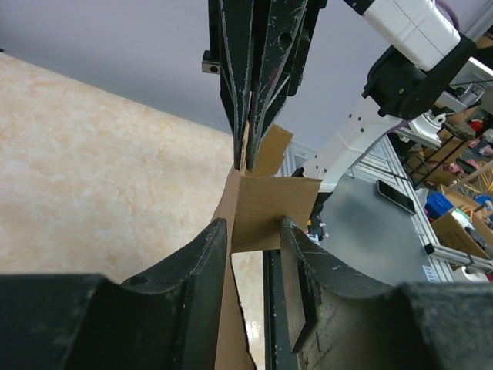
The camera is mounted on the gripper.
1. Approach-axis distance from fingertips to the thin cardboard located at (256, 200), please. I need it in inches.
0.3 in
